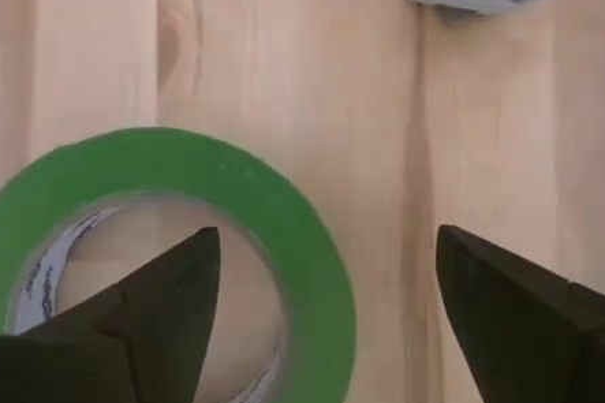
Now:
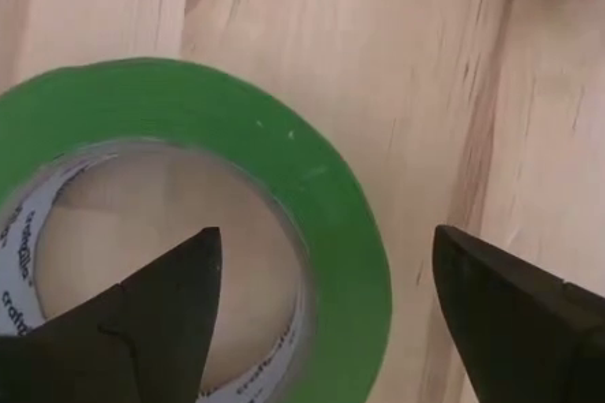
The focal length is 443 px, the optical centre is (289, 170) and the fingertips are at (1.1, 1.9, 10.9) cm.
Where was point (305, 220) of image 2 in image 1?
[270, 241]
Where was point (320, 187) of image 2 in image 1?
[279, 213]
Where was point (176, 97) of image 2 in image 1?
[154, 157]
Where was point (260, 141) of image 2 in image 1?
[226, 181]
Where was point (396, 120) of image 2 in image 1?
[343, 148]
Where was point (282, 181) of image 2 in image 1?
[247, 211]
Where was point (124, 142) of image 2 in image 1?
[117, 197]
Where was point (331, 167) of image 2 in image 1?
[287, 195]
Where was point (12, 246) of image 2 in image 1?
[37, 298]
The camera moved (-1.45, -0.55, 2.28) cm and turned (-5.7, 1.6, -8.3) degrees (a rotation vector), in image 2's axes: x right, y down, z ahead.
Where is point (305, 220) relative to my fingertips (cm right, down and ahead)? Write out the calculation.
Match in image 1: (270, 241)
Lens distortion: small
Corrected for the turn = (270, 241) rotated by (5.7, -1.6, 8.3) degrees = (251, 192)
Parallax in x = 251 - 305 = -54 px
Pixels from centre = 251 - 289 = -38 px
Depth = (focal length * move right - pixels from centre * move ahead) / parallax = (443 * (-1.45) - (-38) * 2.28) / (-54) = (-642.35 - (-86.64)) / (-54) = -555.71 / (-54) = 10.3 cm
Right of the camera = (x - centre x) * depth / focal length = (305 - 289) * 10.3 / 443 = 0.4 cm
Down from the camera = (y - centre y) * depth / focal length = (220 - 170) * 10.3 / 443 = 1.2 cm
Offset = (right, down, depth) - fingertips = (0.4, 1.2, 10.3) - (1.1, 1.9, 10.9) = (-0.7, -0.7, -0.6) cm
Between the fingers? yes
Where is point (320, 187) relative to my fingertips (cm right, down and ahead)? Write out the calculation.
Match in image 1: (279, 213)
Lens distortion: small
Corrected for the turn = (279, 213) rotated by (5.7, -1.6, 8.3) degrees = (264, 166)
Parallax in x = 264 - 320 = -56 px
Pixels from centre = 264 - 289 = -25 px
Depth = (focal length * move right - pixels from centre * move ahead) / parallax = (443 * (-1.45) - (-25) * 2.28) / (-56) = (-642.35 - (-57)) / (-56) = -585.35 / (-56) = 10.5 cm
Right of the camera = (x - centre x) * depth / focal length = (320 - 289) * 10.5 / 443 = 0.7 cm
Down from the camera = (y - centre y) * depth / focal length = (187 - 170) * 10.5 / 443 = 0.4 cm
Offset = (right, down, depth) - fingertips = (0.7, 0.4, 10.5) - (1.1, 1.9, 10.9) = (-0.4, -1.5, -0.4) cm
Between the fingers? maybe
